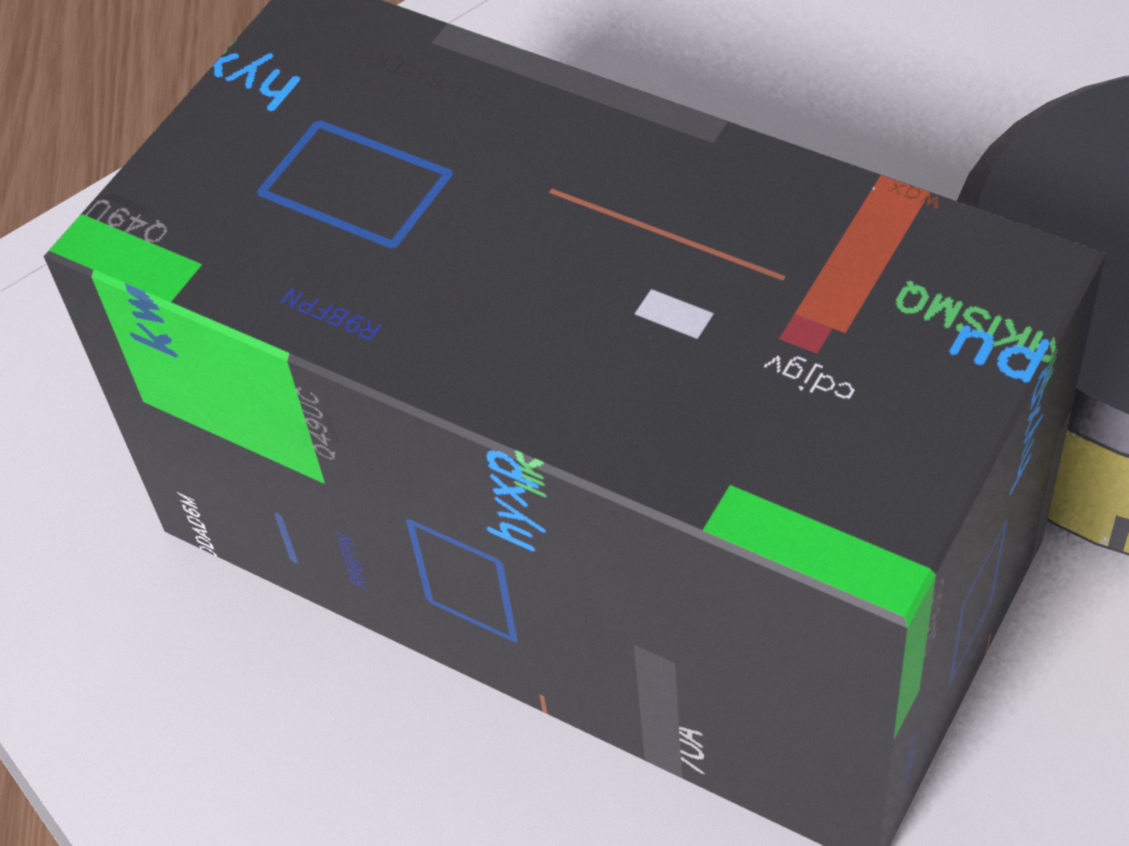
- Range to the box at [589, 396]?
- ~267 mm.
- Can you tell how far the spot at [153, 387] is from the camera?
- ~305 mm.
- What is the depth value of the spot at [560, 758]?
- ~320 mm.
